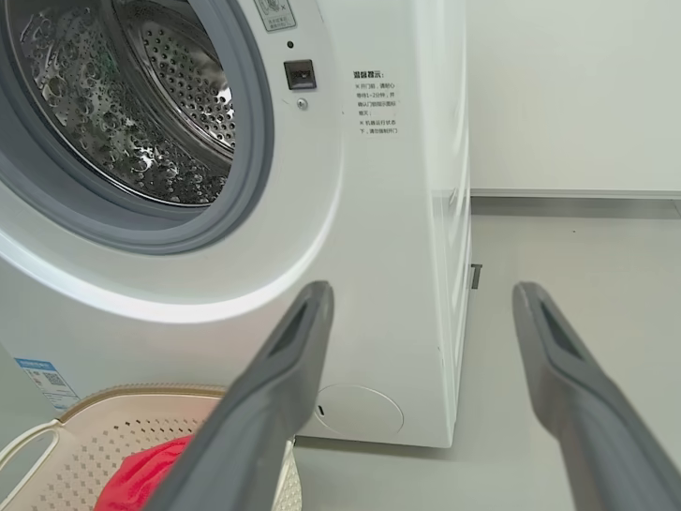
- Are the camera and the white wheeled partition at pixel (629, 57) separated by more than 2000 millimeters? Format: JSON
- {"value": false}
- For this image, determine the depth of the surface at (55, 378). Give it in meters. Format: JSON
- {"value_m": 0.657}
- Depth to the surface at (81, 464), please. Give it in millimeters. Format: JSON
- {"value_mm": 548}
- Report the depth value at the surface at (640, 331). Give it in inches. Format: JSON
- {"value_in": 26.8}
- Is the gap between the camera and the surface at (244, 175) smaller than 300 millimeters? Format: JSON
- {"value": false}
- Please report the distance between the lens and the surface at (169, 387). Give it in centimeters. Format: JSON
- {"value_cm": 55.2}
